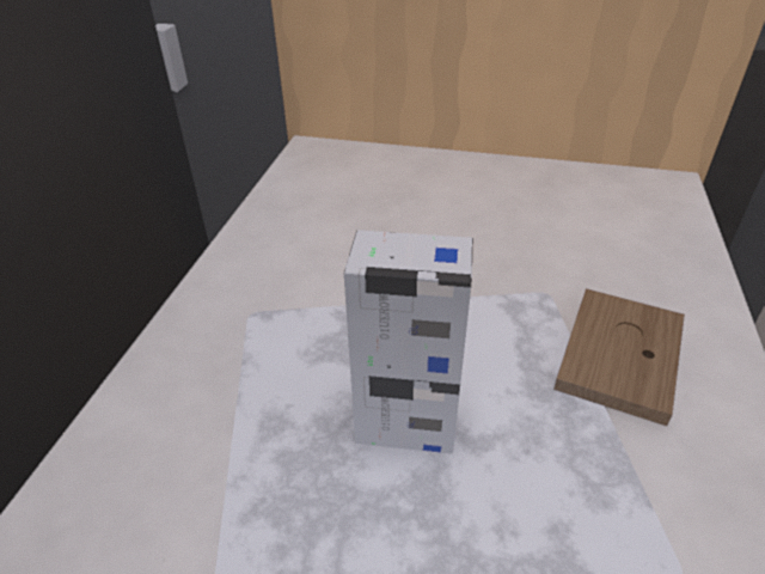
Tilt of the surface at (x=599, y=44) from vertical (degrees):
0
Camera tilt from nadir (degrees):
50
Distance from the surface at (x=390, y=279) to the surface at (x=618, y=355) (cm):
29
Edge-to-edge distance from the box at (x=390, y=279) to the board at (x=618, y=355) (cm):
9
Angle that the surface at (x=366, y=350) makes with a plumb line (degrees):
0
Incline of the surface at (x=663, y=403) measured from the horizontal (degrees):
0
